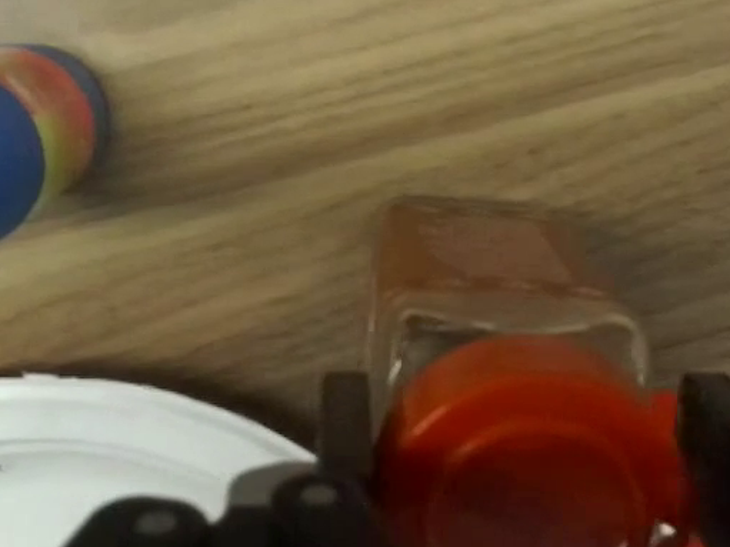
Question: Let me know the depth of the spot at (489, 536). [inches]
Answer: roughly 5.7 inches

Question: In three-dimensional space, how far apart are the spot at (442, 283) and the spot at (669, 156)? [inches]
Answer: roughly 3.4 inches

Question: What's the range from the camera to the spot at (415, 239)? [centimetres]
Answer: roughly 20.8 centimetres

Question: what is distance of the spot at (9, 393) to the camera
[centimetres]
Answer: roughly 23.1 centimetres

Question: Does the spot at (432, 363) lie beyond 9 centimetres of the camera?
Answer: yep

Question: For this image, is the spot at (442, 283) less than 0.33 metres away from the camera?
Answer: yep

